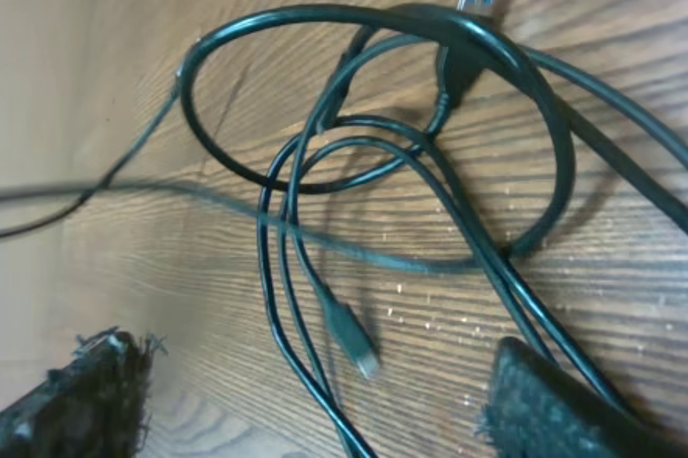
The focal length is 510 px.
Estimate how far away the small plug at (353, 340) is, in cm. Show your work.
Real size ≈ 3.7 cm
Endpoints: (328, 301), (374, 373)
Apparent size = √((374 - 328)² + (373 - 301)²) = 85 px
Distance from the camera = focal length × real size / apparent size = 510 × 3.7 / 85 = 22.2 cm
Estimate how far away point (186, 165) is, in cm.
40.6
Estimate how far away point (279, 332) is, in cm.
25.2
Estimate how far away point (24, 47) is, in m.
0.77
